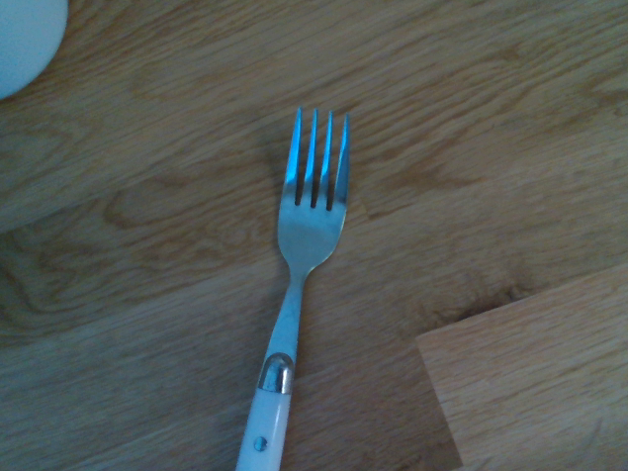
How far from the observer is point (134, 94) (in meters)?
0.27

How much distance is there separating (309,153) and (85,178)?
0.321ft

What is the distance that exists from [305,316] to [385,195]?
0.06 m

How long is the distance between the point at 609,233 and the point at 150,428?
0.19m

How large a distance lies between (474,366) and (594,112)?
0.373ft

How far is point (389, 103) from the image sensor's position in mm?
254

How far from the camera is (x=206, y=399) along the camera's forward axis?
0.24m

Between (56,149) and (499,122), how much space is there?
19.0 centimetres

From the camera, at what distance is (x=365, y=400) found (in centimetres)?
23.0

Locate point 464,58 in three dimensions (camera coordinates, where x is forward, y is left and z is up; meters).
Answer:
(0.254, -0.063, 0.074)

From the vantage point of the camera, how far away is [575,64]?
0.818ft

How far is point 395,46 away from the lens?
25.8cm

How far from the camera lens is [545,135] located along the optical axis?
0.802 ft

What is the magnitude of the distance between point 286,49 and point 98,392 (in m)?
0.16

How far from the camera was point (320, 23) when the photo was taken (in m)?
0.26

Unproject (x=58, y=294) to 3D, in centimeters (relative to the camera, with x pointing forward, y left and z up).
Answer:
(25.1, 10.6, -2.4)

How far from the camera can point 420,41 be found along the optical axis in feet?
0.85

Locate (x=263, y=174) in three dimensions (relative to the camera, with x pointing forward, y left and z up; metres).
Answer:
(0.254, 0.021, 0.026)
